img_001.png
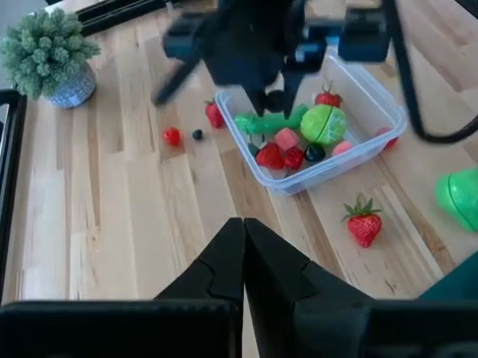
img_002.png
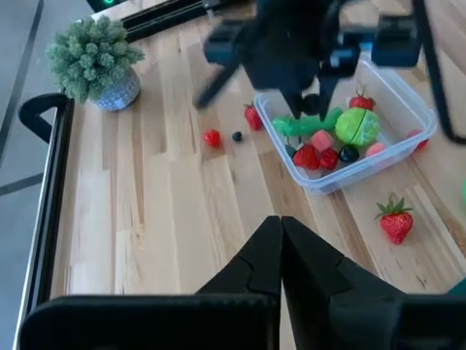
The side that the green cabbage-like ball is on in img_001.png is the right.
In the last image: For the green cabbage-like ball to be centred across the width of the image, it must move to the left.
